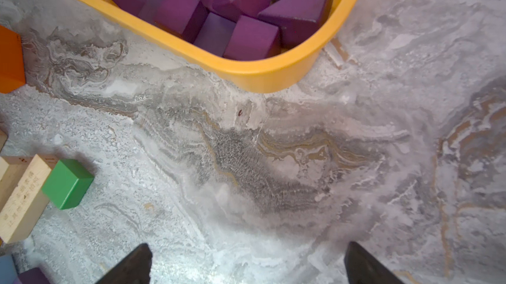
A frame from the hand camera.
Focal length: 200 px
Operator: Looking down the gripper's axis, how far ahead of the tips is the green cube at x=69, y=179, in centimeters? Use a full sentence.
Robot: Moving straight along its axis, the tool tip reaches the level of the green cube at x=69, y=179 after 7.4 cm.
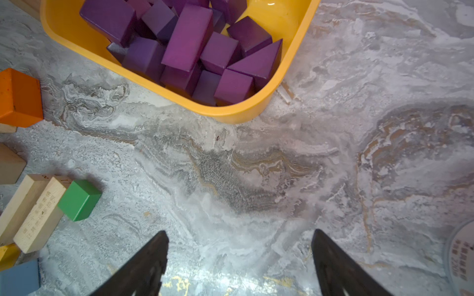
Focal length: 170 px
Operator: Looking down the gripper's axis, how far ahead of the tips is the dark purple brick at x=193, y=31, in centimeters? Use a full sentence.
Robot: Moving straight along its axis, the tool tip reaches the level of the dark purple brick at x=193, y=31 after 12.3 cm.
